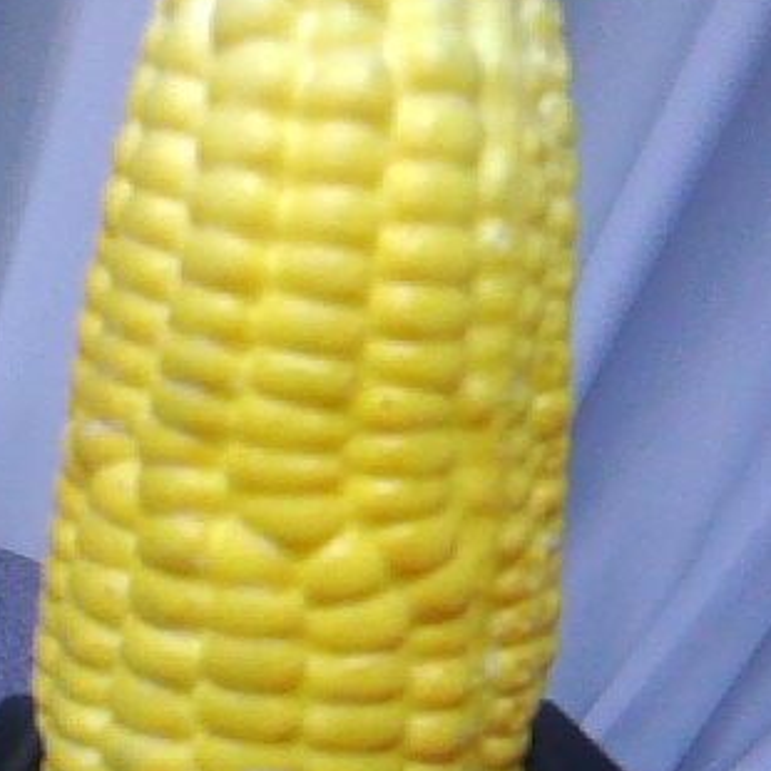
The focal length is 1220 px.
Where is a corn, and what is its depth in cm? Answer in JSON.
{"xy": [302, 600], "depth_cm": 9.1}
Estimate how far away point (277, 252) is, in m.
0.09
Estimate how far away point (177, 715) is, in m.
0.09
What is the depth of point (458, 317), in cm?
8.9
